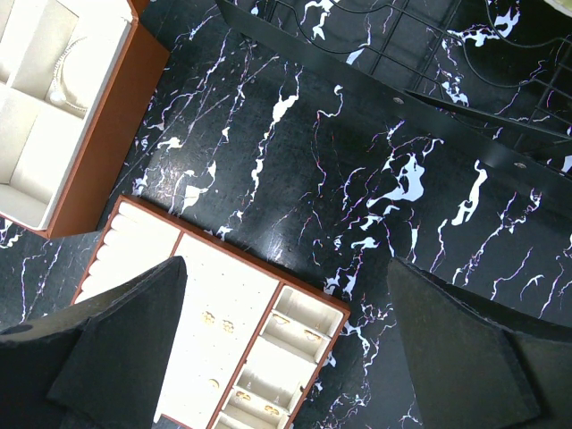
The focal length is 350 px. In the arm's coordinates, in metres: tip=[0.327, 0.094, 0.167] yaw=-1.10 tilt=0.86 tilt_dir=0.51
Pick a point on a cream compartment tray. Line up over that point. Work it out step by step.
Cream compartment tray: at (259, 331)
Going straight down, the gripper lands at: (296, 237)
Gap right in the image ~ -0.031 m
Gap up in the image ~ -0.075 m
Image right, in the arm's axes = (cos(yaw), sin(yaw)) = (cos(-1.10), sin(-1.10)) = (0.454, -0.891)
Image up, in the arm's axes = (-sin(yaw), cos(yaw)) = (0.891, 0.454)
Move = gap right * image right + gap up * image up = -0.031 * (0.454, -0.891) + (-0.075) * (0.891, 0.454) = (-0.081, -0.006) m
New position = tip + move = (0.327, 0.094) + (-0.081, -0.006) = (0.246, 0.088) m
Distance to move = sqrt((-0.081)**2 + (-0.006)**2) = 0.081 m
Lined up before the move (within 0.02 m)? 0.081 >= 0.02, so no
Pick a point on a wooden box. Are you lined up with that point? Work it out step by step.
Wooden box: at (52, 147)
Going straight down, the gripper lands at: (296, 237)
Gap right in the image ~ -0.214 m
Gap up in the image ~ 0.082 m
Image right, in the arm's axes = (cos(yaw), sin(yaw)) = (cos(-1.10), sin(-1.10)) = (0.454, -0.891)
Image up, in the arm's axes = (-sin(yaw), cos(yaw)) = (0.891, 0.454)
Move = gap right * image right + gap up * image up = -0.214 * (0.454, -0.891) + 0.082 * (0.891, 0.454) = (-0.024, 0.228) m
New position = tip + move = (0.327, 0.094) + (-0.024, 0.228) = (0.303, 0.322) m
Distance to move = sqrt((-0.024)**2 + 0.228**2) = 0.229 m
Lined up (within 0.02 m)? 0.229 >= 0.02, so no
